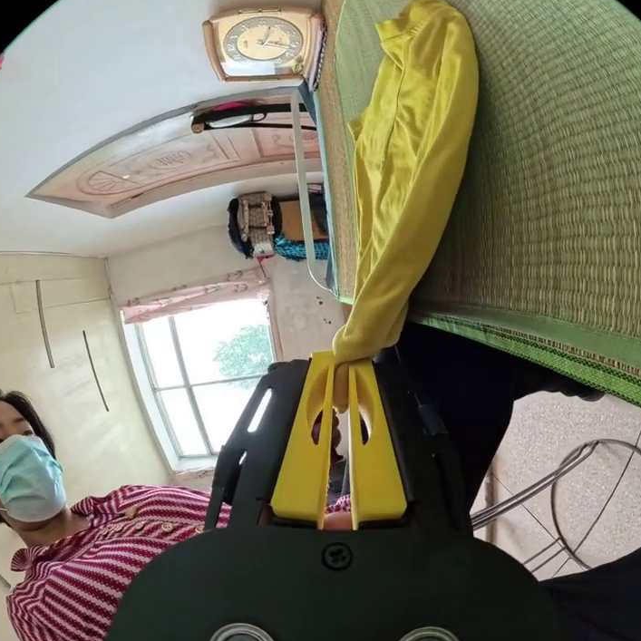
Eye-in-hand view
which of pixel x=211, y=315 and pixel x=556, y=410 does the camera see from farther away -> Pixel x=211, y=315
Depth estimate for pixel x=249, y=270, please. -> Roughly 2.84 meters
how far between pixel x=218, y=372 and pixel x=133, y=425 -> Roughly 1.44 meters
Give me the depth of pixel x=218, y=372. -> Roughly 3.21 meters
Estimate the distance between the camera and pixel x=133, y=425. -> Roughly 2.73 meters
Please estimate how far pixel x=279, y=332 lies from pixel x=249, y=270. -> Roughly 0.79 meters
